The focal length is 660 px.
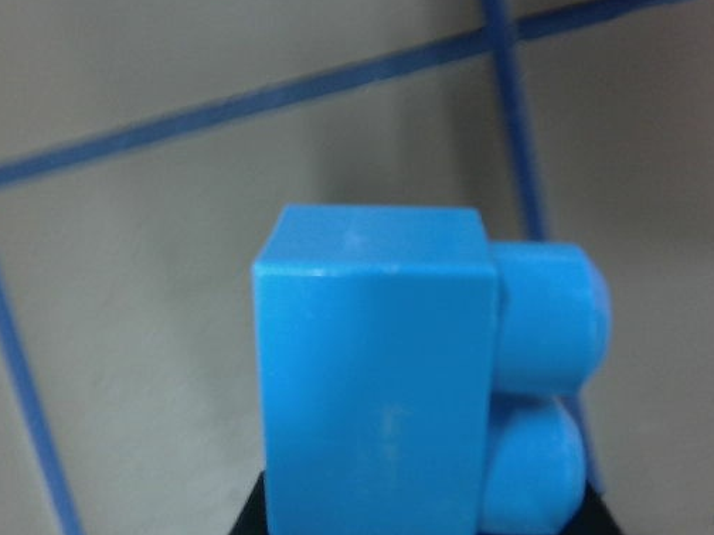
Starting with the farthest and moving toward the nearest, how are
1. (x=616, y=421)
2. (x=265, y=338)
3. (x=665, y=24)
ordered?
(x=616, y=421) → (x=665, y=24) → (x=265, y=338)

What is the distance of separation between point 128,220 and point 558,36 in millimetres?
204

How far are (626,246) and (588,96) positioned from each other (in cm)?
6.8

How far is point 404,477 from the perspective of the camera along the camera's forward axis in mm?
121

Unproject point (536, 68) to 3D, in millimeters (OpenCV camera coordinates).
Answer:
(77, -86, 280)

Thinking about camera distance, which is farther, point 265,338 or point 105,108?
point 105,108

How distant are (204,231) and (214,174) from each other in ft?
0.083

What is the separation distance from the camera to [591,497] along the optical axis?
13.2 centimetres

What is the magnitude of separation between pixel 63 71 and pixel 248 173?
3.53 inches

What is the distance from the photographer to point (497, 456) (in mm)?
124

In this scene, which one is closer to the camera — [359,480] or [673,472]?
[359,480]

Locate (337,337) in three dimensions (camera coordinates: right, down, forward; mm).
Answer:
(-3, 12, 114)

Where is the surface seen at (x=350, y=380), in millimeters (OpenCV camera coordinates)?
(-1, 20, 116)

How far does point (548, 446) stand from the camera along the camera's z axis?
125mm

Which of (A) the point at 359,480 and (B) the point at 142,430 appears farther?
(B) the point at 142,430

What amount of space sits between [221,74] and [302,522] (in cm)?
21.1

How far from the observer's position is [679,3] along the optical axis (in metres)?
0.275

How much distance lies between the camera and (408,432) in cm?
11.9

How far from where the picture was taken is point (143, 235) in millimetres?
293

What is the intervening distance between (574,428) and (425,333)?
0.040m

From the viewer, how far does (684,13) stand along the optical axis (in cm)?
27.5

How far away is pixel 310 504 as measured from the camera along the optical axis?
0.404ft

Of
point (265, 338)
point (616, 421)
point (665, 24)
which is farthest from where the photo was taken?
point (616, 421)
